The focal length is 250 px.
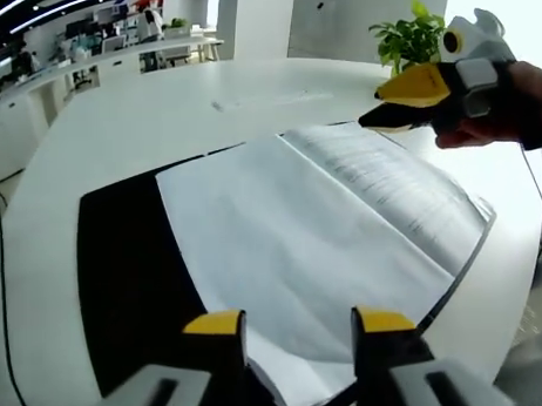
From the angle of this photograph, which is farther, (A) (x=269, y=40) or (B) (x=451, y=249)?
(A) (x=269, y=40)

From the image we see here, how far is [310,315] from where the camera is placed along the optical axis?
0.546 feet

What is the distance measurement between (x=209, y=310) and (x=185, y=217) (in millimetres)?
102

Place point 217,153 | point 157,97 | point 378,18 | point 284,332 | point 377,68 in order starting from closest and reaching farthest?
point 284,332
point 217,153
point 157,97
point 377,68
point 378,18

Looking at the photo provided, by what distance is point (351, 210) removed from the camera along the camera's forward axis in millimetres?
243

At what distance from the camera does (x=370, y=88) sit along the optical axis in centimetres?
70.5

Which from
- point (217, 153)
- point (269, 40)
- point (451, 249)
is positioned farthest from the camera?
point (269, 40)

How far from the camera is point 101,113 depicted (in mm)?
479

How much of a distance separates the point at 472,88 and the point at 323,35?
3453 millimetres

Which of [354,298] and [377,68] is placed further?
[377,68]

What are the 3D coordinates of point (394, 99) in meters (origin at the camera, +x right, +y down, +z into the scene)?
(0.077, -0.066, 0.133)

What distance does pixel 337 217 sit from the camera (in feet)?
0.78

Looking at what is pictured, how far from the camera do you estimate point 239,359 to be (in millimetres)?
78

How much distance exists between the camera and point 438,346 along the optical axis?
0.450 ft

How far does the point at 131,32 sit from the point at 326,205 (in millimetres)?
4960

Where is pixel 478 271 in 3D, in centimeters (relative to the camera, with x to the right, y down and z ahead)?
(21.7, 7.6, 18.7)

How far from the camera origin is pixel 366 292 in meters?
0.18

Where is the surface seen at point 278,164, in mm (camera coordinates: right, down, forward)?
(9, -47, 303)

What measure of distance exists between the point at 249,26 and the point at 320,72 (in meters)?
2.13

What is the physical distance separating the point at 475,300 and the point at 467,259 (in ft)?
0.15

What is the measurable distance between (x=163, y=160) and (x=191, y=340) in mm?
290

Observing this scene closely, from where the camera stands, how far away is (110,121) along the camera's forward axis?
0.43 metres

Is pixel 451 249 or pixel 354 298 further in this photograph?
pixel 451 249
